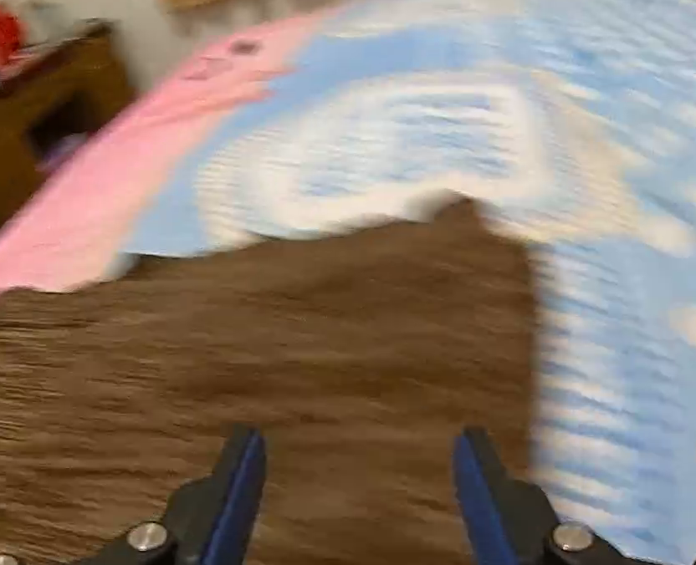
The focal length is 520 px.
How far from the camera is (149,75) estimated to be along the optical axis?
2212 mm

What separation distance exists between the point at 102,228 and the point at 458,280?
1.196 feet

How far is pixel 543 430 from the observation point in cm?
18.3

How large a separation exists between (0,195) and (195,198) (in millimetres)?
1450

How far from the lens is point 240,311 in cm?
27.4

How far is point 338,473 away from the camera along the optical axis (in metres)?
0.188

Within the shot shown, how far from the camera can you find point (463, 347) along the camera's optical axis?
8.27 inches

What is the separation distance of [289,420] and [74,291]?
0.254m

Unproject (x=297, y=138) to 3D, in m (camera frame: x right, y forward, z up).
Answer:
(-0.049, 0.482, 0.140)

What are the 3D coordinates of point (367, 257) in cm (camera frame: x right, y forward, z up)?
(1.1, 27.9, 1.3)

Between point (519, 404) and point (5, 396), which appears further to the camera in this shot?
point (5, 396)

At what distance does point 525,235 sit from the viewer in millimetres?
278

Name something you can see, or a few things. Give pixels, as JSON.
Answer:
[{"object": "garment", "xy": [234, 410]}]

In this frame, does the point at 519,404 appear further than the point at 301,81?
No

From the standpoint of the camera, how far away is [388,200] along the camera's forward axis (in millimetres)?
344

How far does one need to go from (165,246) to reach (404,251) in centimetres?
21.1

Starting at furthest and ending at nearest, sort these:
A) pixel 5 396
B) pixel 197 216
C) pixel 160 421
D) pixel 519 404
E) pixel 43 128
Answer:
1. pixel 43 128
2. pixel 197 216
3. pixel 5 396
4. pixel 160 421
5. pixel 519 404

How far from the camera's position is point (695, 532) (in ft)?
0.424
